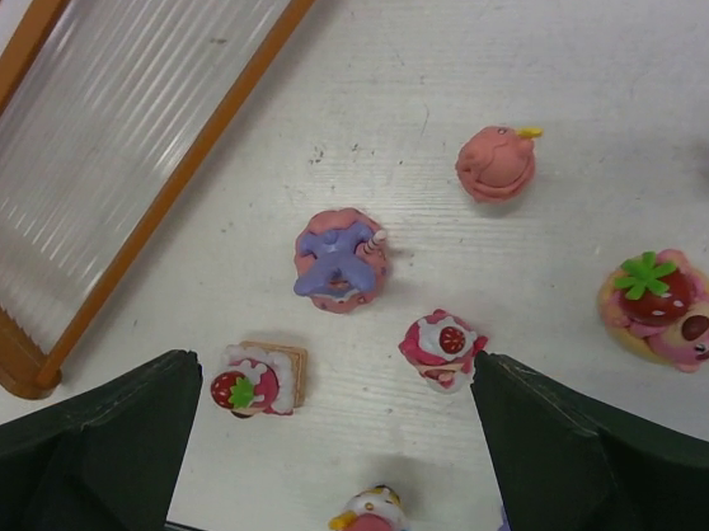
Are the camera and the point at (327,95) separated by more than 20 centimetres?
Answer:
Yes
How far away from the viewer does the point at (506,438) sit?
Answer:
About 12.0 centimetres
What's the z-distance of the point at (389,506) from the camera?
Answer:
About 27.4 centimetres
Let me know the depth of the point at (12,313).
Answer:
About 38.5 centimetres
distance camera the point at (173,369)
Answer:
About 12.6 centimetres
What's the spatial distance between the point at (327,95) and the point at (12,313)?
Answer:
About 30.0 centimetres
